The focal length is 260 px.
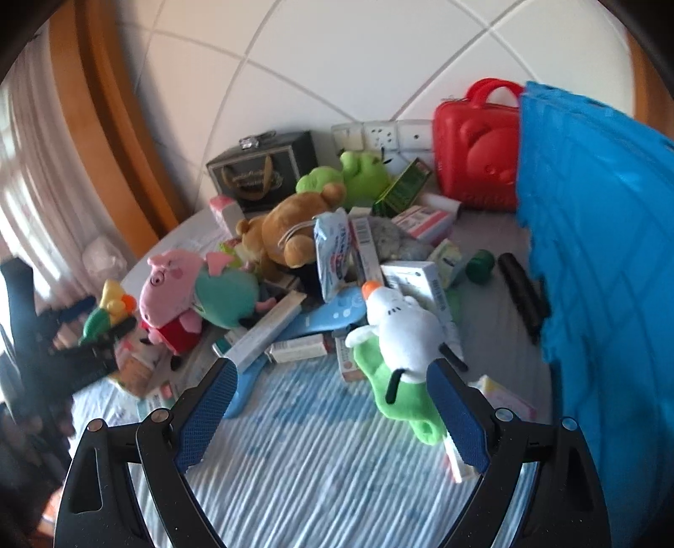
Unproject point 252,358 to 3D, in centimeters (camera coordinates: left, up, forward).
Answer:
(10.8, -9.6, 33.3)

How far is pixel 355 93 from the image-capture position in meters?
0.487

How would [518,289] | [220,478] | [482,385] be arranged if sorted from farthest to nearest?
[518,289]
[220,478]
[482,385]

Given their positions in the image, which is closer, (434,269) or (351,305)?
(434,269)

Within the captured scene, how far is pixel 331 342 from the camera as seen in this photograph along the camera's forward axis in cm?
34.2

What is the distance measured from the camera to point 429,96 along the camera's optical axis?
44.3 centimetres

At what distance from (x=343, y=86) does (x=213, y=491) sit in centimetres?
78.8

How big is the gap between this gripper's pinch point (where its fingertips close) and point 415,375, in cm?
11.5

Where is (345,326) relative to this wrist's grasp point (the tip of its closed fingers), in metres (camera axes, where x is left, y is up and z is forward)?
(-0.015, -0.013, 0.190)

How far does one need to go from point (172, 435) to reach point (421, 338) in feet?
0.651

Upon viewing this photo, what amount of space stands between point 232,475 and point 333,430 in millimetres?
142

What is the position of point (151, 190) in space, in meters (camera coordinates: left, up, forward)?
(0.636, 0.342, 0.708)

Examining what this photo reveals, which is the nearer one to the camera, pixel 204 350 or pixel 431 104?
pixel 204 350

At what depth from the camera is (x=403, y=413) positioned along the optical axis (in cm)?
21.7

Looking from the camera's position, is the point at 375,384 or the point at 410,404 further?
the point at 375,384

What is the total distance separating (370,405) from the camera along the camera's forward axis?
0.913 ft

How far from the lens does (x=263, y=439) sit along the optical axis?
0.886 ft

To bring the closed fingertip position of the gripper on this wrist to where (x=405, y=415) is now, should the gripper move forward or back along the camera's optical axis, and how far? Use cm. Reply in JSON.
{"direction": "forward", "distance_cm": 8.6}

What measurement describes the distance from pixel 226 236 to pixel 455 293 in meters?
0.547

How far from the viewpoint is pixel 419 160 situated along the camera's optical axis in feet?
1.614

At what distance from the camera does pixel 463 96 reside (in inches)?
16.26

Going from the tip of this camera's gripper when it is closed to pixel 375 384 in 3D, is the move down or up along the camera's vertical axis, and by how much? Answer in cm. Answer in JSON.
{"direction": "down", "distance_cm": 6.2}

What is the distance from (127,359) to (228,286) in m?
0.238

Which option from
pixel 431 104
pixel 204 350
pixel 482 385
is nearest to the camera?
pixel 482 385

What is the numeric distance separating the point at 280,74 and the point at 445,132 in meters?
0.422

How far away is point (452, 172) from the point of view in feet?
1.450

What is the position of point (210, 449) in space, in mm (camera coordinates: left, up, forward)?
(160, -212, 265)
